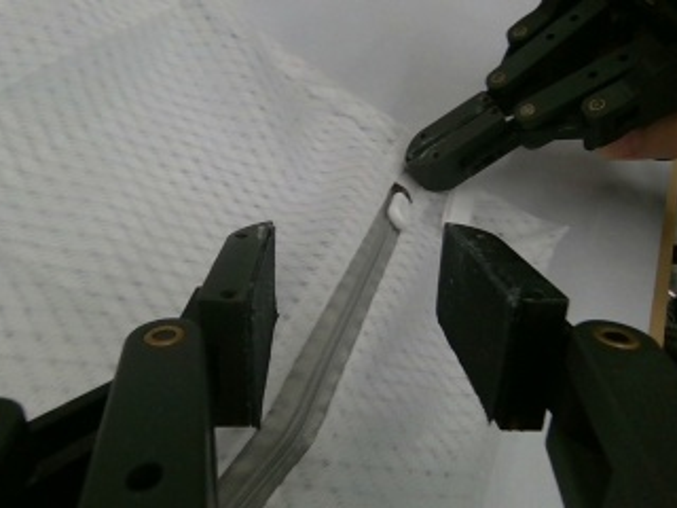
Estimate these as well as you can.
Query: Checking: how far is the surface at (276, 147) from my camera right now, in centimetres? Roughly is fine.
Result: 18 cm
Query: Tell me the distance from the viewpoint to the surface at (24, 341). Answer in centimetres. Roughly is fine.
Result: 12 cm
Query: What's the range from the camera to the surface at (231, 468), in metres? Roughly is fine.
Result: 0.12 m
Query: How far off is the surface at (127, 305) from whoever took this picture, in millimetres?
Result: 138 mm
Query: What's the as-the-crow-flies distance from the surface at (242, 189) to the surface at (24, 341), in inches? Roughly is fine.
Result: 3 in
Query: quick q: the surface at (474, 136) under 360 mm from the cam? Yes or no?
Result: yes
